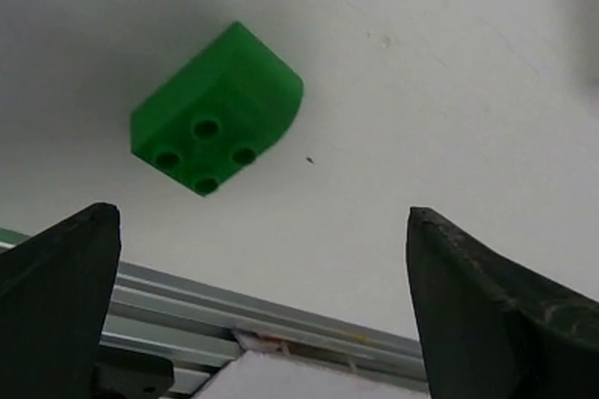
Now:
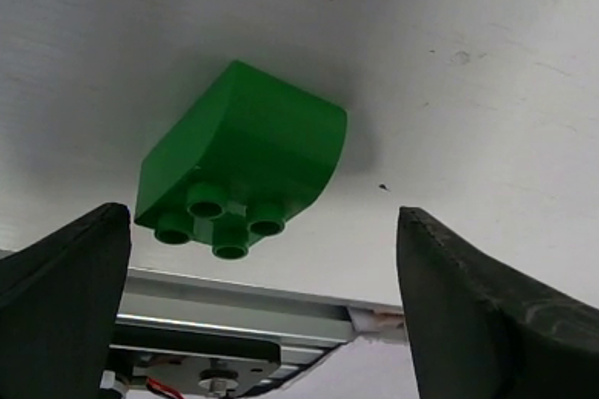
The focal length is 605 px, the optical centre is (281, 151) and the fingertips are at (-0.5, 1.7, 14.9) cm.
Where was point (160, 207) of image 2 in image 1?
[157, 137]
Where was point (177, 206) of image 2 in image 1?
[175, 134]
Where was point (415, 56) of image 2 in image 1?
[357, 37]
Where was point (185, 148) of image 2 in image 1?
[185, 90]
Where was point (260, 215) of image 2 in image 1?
[242, 144]
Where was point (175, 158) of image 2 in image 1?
[175, 100]
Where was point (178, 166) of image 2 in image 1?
[181, 102]
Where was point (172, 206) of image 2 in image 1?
[170, 135]
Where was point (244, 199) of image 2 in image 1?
[230, 132]
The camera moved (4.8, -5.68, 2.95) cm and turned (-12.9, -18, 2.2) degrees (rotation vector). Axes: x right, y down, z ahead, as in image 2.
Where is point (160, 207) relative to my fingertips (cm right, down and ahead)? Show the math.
In image 1: (157, 137)
Lens distortion: small
With the camera's turn undone = (157, 137) rotated by (12.9, 18, -2.2) degrees = (346, -1)
Parallax in y = -1 - 207 = -208 px
Pixels from centre = -1 - 151 = -152 px
Depth = (focal length × move down - pixels from centre × move ahead) / parallax = (605 × (-5.68) - (-152) × 2.95) / (-208) = (-3436.4 - (-448.4)) / (-208) = -2988 / (-208) = 14.4 cm
Right of the camera = (x - centre x) × depth / focal length = (160 - 281) × 14.4 / 605 = -2.9 cm
Down from the camera = (y - centre y) × depth / focal length = (207 - 151) × 14.4 / 605 = 1.3 cm
From the fingertips = (right, down, depth) - fingertips = (-2.9, 1.3, 14.4) - (-0.5, 1.7, 14.9) = (-2.4, -0.4, -0.5) cm
Between the fingers? maybe
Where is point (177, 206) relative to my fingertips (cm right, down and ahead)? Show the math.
In image 1: (175, 134)
Lens distortion: small
With the camera's turn undone = (175, 134) rotated by (12.9, 18, -2.2) degrees = (364, -6)
Parallax in y = -6 - 206 = -212 px
Pixels from centre = -6 - 151 = -157 px
Depth = (focal length × move down - pixels from centre × move ahead) / parallax = (605 × (-5.68) - (-157) × 2.95) / (-212) = (-3436.4 - (-463.15)) / (-212) = -2973.25 / (-212) = 14.0 cm
Right of the camera = (x - centre x) × depth / focal length = (177 - 281) × 14.0 / 605 = -2.4 cm
Down from the camera = (y - centre y) × depth / focal length = (206 - 151) × 14.0 / 605 = 1.3 cm
From the fingertips = (right, down, depth) - fingertips = (-2.4, 1.3, 14.0) - (-0.5, 1.7, 14.9) = (-1.9, -0.4, -0.9) cm
Between the fingers? yes
